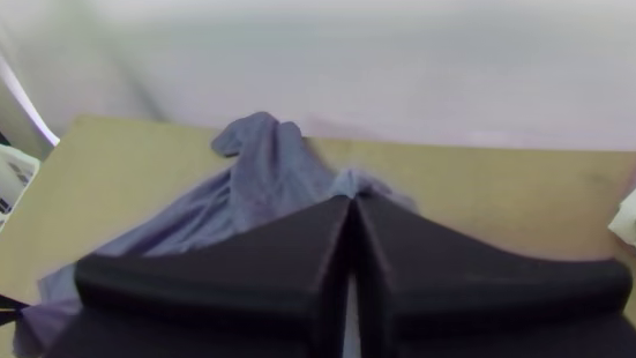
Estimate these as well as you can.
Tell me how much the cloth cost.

Can't tell from a photo

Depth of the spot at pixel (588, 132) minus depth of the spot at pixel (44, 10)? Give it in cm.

-15.5 cm

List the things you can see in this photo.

A crumpled blue-grey cloth on a tan table, dark gripper jaws, part of a white basket-like object on the left, and something white at the right edge.

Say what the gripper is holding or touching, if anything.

Apparently a blue-grey cloth, at its tips

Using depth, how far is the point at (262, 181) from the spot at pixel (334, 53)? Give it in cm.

18.7 cm

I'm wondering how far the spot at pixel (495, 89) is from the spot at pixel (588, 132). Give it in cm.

15.3 cm

